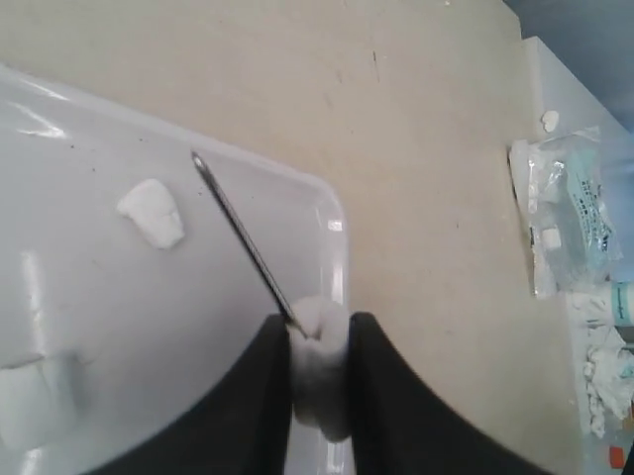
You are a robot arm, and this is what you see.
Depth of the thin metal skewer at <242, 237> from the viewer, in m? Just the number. 0.252
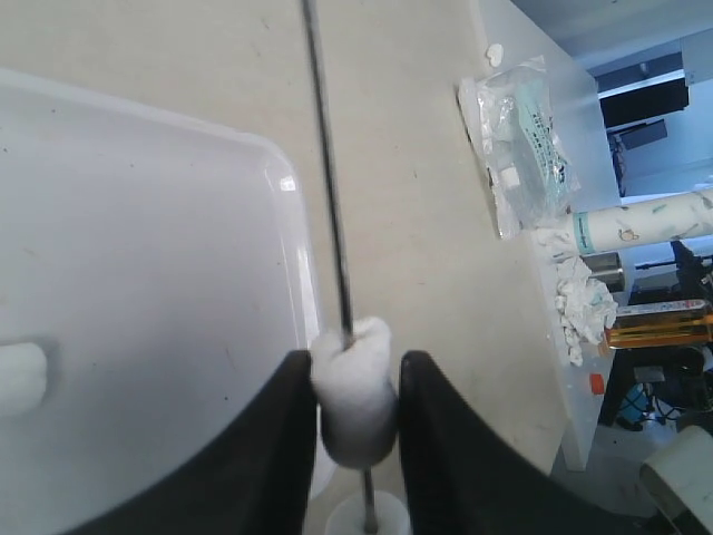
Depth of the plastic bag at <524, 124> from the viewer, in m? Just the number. 0.722
